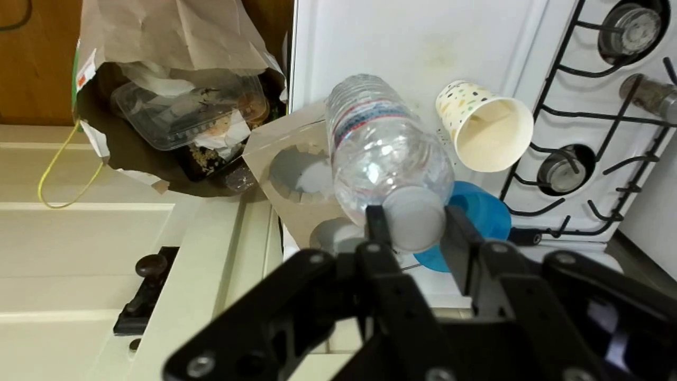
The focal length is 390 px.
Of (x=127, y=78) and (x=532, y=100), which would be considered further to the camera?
(x=127, y=78)

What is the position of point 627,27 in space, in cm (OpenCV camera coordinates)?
(39.2, -22.6, 53.3)

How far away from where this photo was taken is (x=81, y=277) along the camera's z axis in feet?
2.626

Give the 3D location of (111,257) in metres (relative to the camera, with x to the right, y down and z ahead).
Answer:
(-0.508, 0.146, 0.858)

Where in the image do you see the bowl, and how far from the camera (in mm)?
[483,212], 481 mm

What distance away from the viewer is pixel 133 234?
93.3cm

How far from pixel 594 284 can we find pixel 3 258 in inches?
42.62

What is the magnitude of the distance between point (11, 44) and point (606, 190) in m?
1.761

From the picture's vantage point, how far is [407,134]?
0.195m

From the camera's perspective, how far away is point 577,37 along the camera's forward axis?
535 millimetres

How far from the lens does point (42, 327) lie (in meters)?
0.690

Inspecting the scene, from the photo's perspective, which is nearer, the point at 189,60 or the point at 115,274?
the point at 189,60

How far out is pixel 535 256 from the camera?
694 millimetres

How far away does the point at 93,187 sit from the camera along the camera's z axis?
1103 millimetres

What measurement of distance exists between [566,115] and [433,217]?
0.500 m

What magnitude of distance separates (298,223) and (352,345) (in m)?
0.217

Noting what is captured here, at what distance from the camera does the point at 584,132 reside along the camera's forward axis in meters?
0.618

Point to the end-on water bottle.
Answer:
[388,159]

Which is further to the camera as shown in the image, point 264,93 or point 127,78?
point 264,93
